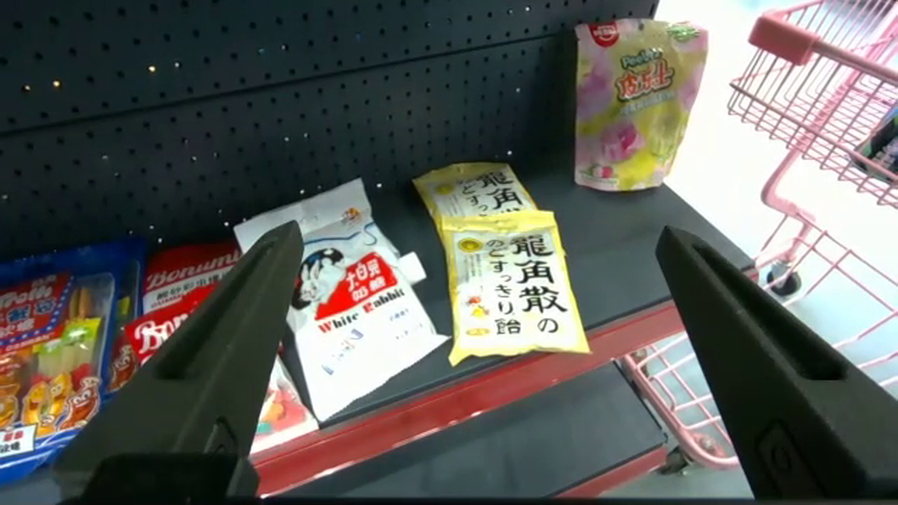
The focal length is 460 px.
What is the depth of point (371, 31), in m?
0.470
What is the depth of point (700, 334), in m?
0.107
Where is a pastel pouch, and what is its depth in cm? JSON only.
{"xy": [639, 104], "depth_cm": 56.1}
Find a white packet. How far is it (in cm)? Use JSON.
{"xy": [344, 303], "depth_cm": 43.9}
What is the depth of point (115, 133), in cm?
44.1
